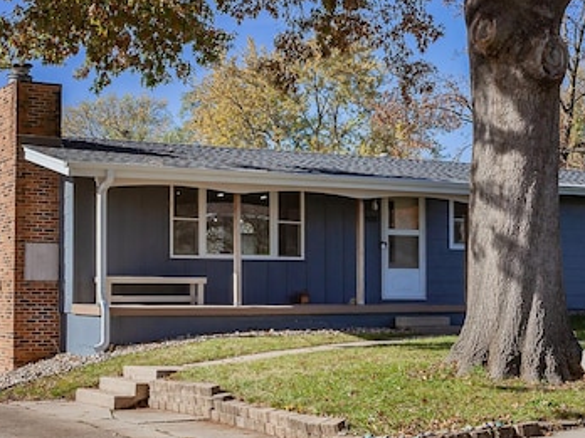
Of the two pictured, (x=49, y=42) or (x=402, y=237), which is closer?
(x=49, y=42)

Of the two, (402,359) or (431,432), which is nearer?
(431,432)

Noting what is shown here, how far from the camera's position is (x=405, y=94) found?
1588cm

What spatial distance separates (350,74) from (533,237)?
30.1m

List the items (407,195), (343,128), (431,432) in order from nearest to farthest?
(431,432)
(407,195)
(343,128)

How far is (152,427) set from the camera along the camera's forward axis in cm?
1087

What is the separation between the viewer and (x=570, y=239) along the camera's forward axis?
2178 cm

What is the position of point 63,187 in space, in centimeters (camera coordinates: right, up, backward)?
(-397, 55, -1816)

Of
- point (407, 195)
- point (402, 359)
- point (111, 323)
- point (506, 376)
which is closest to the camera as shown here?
point (506, 376)

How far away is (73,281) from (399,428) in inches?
393

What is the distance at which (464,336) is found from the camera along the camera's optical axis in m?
11.3

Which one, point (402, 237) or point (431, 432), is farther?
point (402, 237)

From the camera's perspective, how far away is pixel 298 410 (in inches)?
396

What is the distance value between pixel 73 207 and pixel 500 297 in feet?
29.3

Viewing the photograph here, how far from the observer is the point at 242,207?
753 inches

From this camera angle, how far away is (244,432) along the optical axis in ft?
33.8

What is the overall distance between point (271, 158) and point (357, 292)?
342cm

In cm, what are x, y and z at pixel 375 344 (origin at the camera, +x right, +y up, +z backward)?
(125, -189, -1557)

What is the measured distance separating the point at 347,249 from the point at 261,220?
1.87 metres

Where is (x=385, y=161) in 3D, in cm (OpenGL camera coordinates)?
(213, 131, -2372)

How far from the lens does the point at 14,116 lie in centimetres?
1825

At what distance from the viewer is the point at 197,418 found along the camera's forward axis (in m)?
11.4

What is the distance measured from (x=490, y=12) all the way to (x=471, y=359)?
3.74 meters
